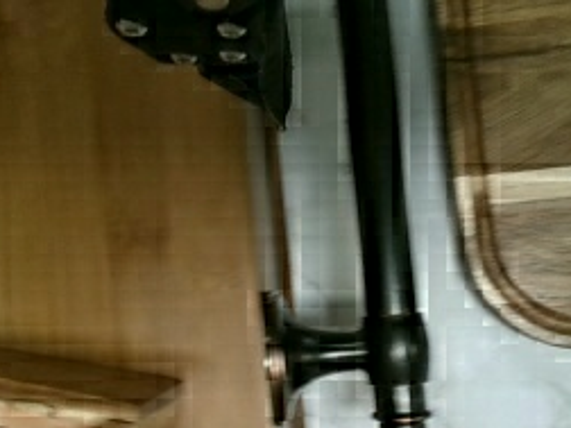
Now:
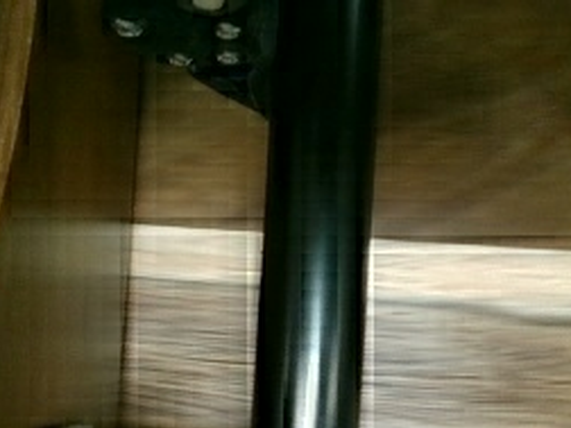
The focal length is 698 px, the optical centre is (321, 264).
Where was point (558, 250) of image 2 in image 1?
out of view
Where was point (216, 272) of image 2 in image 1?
out of view
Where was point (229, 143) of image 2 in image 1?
out of view
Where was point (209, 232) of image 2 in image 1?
out of view
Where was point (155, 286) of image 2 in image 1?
[566, 202]
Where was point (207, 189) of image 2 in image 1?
out of view
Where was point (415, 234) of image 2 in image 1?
out of view
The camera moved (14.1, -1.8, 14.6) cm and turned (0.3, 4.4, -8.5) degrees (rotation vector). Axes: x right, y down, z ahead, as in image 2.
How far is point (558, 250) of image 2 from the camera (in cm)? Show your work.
Match in image 1: out of view, so can't triangulate
Depth by eye ≈ 20.1 cm
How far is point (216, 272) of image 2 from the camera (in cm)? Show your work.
Match in image 1: out of view, so can't triangulate
Depth by eye ≈ 19.7 cm
